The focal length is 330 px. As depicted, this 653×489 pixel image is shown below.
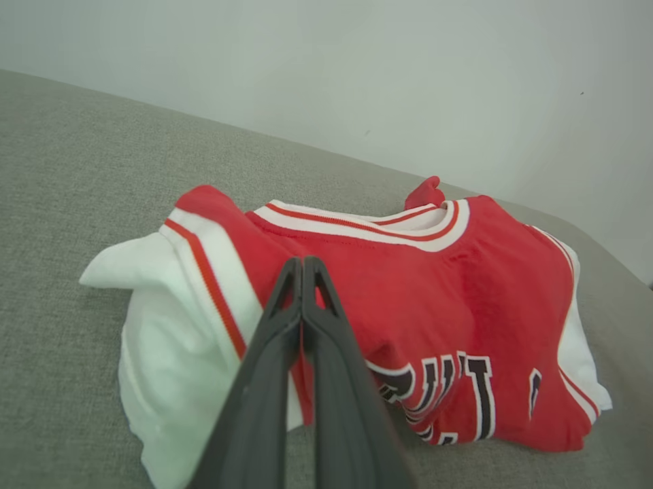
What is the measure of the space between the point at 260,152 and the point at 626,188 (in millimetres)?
924

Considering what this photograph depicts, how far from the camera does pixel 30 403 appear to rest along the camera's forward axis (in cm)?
11.3

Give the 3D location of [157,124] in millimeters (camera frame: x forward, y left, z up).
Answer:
(290, 156, 111)

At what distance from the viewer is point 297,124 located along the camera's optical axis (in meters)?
0.534

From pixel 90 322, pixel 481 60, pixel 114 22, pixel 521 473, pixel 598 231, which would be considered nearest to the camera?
pixel 90 322

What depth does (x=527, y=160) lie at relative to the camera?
69.7 centimetres

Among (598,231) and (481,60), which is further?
(598,231)

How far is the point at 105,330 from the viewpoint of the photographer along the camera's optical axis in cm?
14.1

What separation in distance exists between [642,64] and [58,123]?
912 millimetres

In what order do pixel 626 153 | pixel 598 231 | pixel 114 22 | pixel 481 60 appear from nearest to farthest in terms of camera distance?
1. pixel 114 22
2. pixel 481 60
3. pixel 626 153
4. pixel 598 231

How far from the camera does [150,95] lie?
448 mm

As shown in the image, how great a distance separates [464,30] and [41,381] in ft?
2.074

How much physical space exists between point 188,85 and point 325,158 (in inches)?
9.69

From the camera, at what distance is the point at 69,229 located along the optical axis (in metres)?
0.166

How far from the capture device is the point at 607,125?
27.18 inches

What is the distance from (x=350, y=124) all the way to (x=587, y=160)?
54.1 centimetres

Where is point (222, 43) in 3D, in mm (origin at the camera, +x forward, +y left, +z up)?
(436, 143, 277)

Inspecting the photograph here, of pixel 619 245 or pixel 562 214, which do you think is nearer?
pixel 562 214

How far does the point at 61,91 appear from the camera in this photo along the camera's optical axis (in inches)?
11.05

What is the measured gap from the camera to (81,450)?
4.44 inches

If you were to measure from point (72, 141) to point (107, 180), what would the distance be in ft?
0.181

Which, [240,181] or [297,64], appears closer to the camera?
[240,181]

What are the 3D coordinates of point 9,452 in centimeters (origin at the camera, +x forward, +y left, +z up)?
(10.3, 11.0, -7.3)
